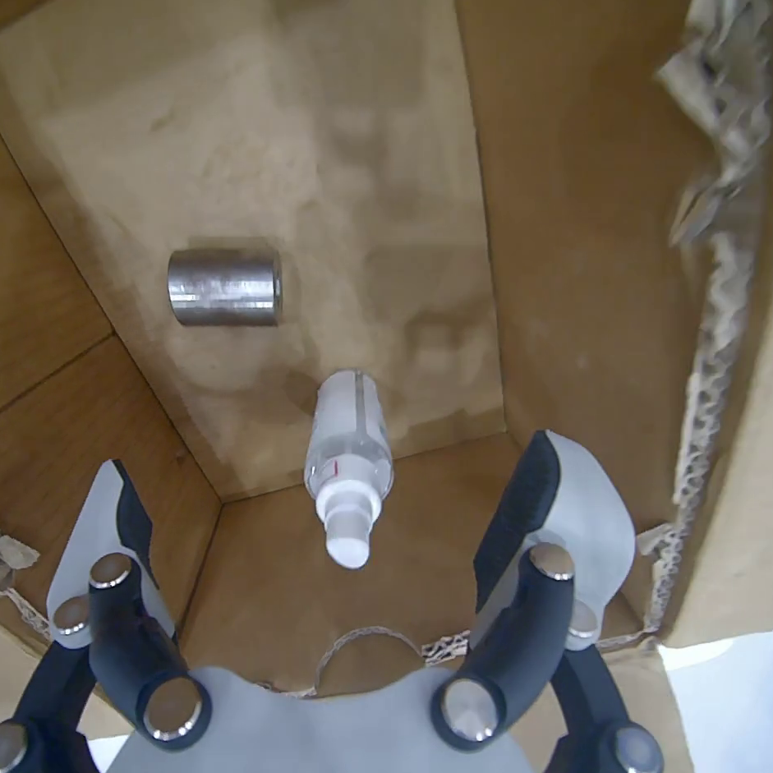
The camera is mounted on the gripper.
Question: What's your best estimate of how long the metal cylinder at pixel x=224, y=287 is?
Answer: 5.6 cm

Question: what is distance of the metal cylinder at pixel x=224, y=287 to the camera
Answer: 19.1 cm

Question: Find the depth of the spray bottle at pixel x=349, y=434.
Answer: 18.0 cm

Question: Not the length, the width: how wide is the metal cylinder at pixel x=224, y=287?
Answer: 3.9 cm

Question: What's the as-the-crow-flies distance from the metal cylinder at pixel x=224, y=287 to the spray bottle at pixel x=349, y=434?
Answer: 9.5 cm

